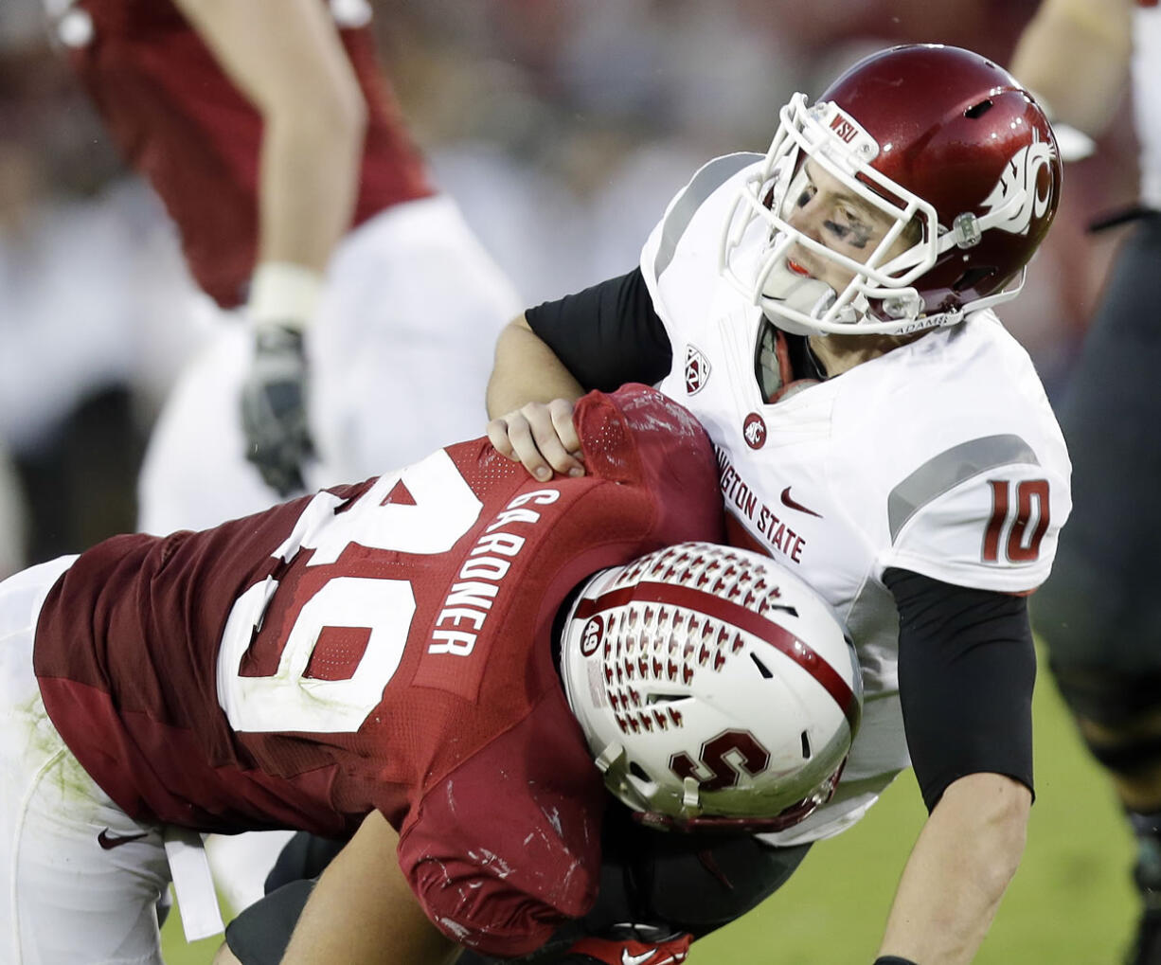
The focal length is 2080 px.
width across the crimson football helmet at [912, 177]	0.23 meters
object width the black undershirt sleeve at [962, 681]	0.16 meters
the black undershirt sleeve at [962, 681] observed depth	1.71 meters
